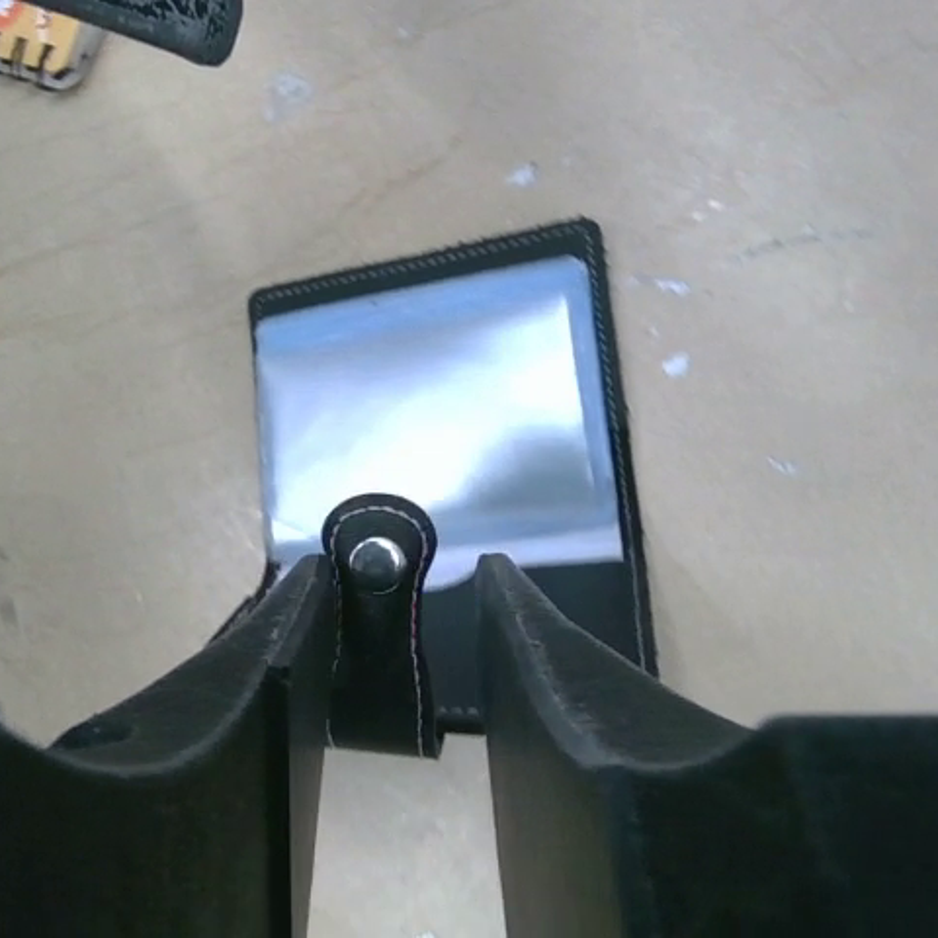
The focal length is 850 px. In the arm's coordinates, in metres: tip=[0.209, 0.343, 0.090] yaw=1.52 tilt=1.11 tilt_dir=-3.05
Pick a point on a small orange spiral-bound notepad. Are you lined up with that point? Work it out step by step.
Small orange spiral-bound notepad: at (26, 40)
Where the gripper would land, going straight down: (403, 569)
Gap right in the picture ≈ -0.154 m
Gap up in the picture ≈ 0.191 m
Picture right, in the arm's axes = (cos(yaw), sin(yaw)) = (cos(1.52), sin(1.52)) = (0.051, 0.999)
Picture up, in the arm's axes = (-sin(yaw), cos(yaw)) = (-0.999, 0.051)
Move = gap right * picture right + gap up * picture up = -0.154 * (0.051, 0.999) + 0.191 * (-0.999, 0.051) = (-0.199, -0.144) m
Goal = tip + move = (0.209, 0.343) + (-0.199, -0.144) = (0.010, 0.199) m
Distance to move = sqrt((-0.199)^2 + (-0.144)^2) = 0.246 m
Lined up (within 0.02 m)? 0.246 >= 0.02, so no
